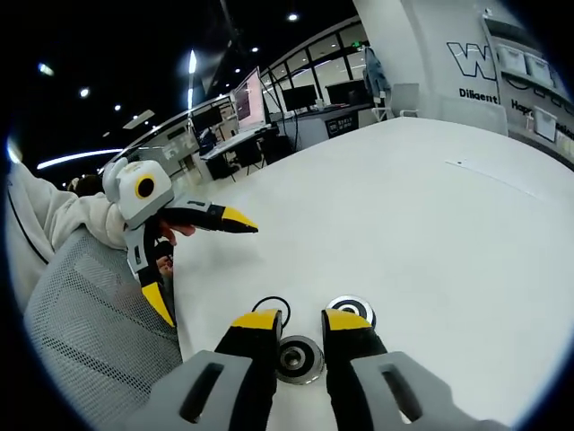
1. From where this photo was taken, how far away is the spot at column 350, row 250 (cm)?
approx. 21.3 cm
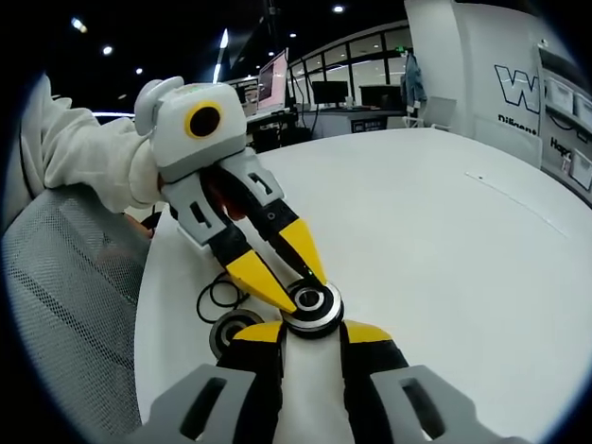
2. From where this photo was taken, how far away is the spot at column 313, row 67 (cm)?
approx. 393.5 cm
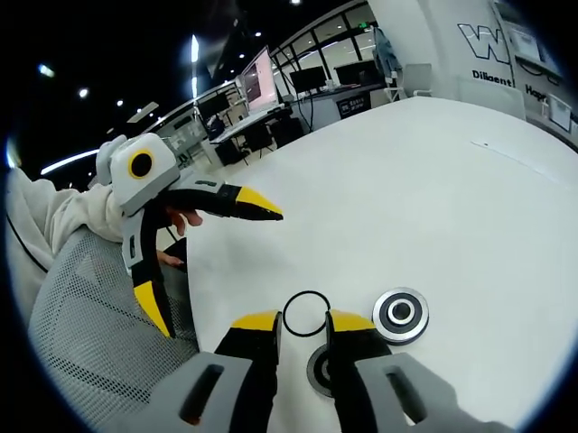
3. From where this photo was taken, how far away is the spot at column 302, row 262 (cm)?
approx. 19.9 cm
